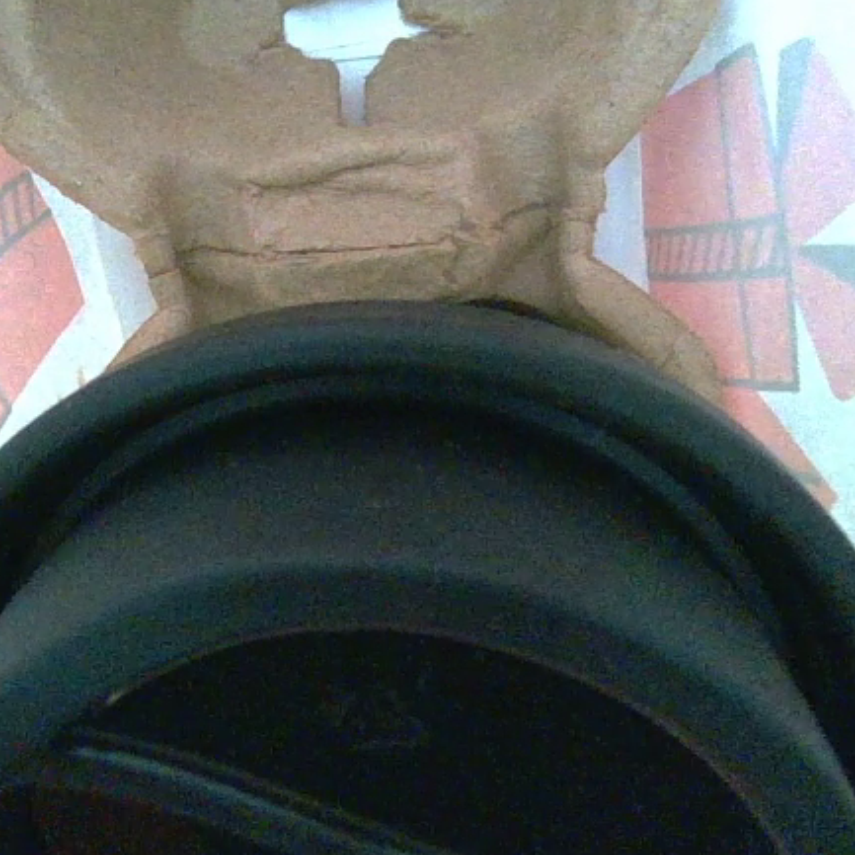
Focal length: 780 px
If the takeout coffee seen at (391, 571) were picked up and set down right beside the brown pulp cup carrier seen at (314, 119), would it have moved mostly away from the camera or toward the camera? away from the camera
Rebuilding this photo as paper cutout layers, should the brown pulp cup carrier seen at (314, 119) be placed in front of the takeout coffee seen at (391, 571)? no
